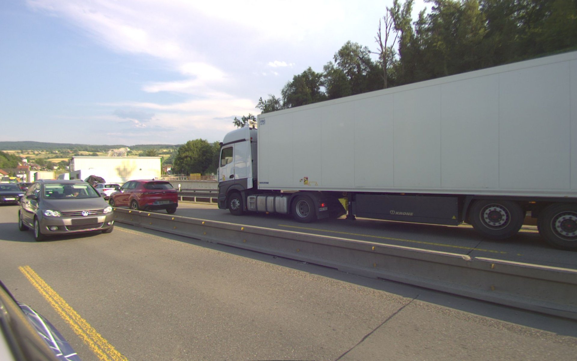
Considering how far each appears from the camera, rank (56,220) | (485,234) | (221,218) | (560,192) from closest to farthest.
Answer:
(560,192) → (485,234) → (56,220) → (221,218)

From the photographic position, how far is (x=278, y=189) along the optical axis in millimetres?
11092

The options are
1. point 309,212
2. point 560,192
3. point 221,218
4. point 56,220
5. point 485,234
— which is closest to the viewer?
point 560,192

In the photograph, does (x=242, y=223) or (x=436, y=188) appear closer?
(x=436, y=188)

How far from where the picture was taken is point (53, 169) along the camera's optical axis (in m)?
51.8

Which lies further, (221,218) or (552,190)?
(221,218)

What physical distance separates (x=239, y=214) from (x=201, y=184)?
230 ft

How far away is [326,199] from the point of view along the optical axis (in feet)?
33.7

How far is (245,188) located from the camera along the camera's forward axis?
12.4 m

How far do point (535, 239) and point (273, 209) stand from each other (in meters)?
7.60

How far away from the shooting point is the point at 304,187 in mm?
10299

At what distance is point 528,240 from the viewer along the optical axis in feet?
21.9

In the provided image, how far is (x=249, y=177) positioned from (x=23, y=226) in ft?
23.7

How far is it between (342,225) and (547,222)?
211 inches

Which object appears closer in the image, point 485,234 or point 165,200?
point 485,234

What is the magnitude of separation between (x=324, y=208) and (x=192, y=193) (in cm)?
1375

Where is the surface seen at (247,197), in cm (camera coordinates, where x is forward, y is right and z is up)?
(1234, -151, -72)

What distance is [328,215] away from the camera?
10.3 meters

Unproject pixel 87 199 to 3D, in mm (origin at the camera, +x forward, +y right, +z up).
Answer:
(9086, -5955, -580)

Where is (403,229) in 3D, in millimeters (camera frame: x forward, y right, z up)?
(8569, 3400, -1380)

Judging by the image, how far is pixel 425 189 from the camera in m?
7.82

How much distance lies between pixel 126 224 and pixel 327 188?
23.1ft

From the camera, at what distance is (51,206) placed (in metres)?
8.11
